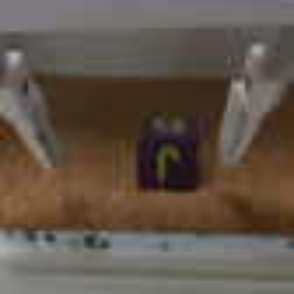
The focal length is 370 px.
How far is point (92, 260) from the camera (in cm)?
18.4
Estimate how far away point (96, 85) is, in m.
0.419
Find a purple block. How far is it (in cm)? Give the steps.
Pixel: (166, 145)
Opposite edges: (138, 152), (194, 152)
Size in the image = 194 - 138 = 56 px
Actual size ≈ 3.1 cm
Depth = focal length * actual size / size in the image = 370 * 3.1 / 56 = 20.5 cm
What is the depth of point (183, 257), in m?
0.185
